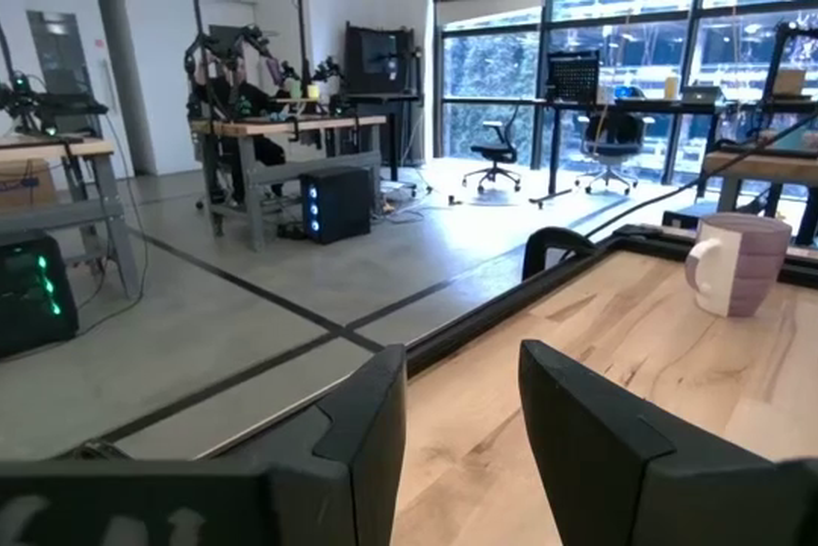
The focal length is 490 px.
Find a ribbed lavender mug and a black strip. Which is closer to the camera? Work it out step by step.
Ribbed lavender mug: pixel (735, 260), depth ≈ 51.6 cm
Black strip: pixel (253, 288), depth ≈ 270.3 cm
Comparison: 51.6 < 270.3
Closer: ribbed lavender mug
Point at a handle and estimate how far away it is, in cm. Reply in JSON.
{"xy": [705, 247], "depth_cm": 52.6}
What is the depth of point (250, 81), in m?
3.205
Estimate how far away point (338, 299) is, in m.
2.540
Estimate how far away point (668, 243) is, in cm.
75.8
